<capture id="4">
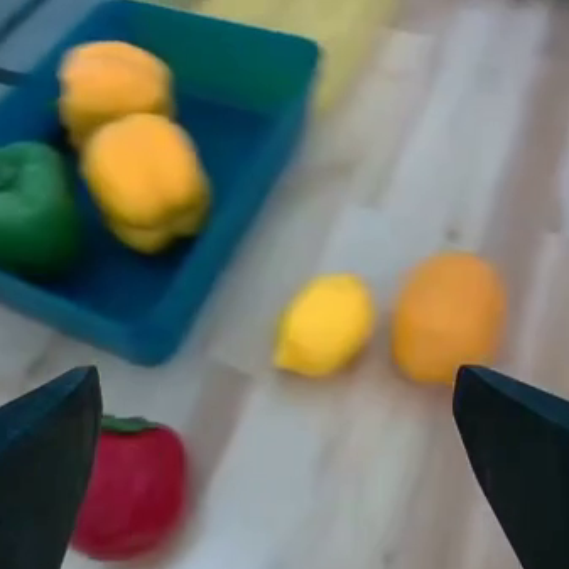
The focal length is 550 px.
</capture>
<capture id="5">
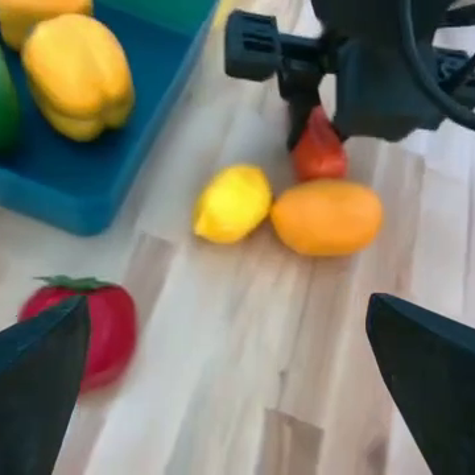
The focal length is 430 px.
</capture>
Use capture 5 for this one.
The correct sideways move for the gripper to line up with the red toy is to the left.
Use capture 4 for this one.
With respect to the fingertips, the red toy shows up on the left side of the frame.
